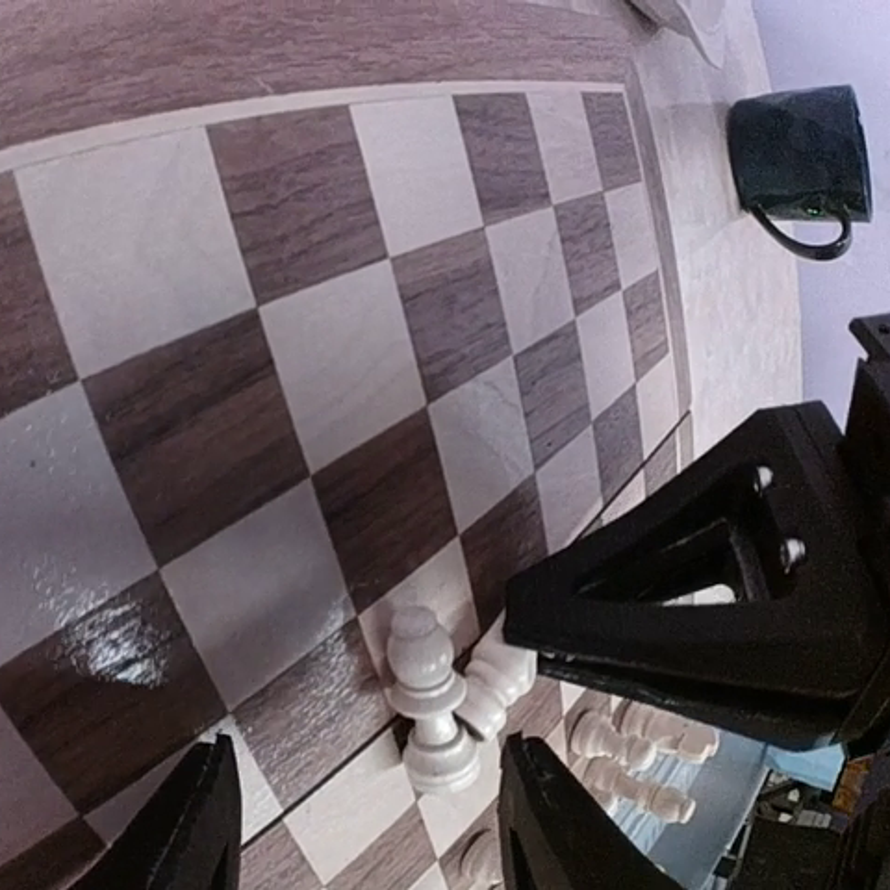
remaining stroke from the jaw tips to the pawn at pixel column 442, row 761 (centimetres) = 2.2
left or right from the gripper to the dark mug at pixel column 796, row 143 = right
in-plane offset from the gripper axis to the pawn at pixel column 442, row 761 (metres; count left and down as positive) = (-0.016, 0.029)
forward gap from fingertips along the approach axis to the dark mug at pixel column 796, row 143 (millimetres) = 281
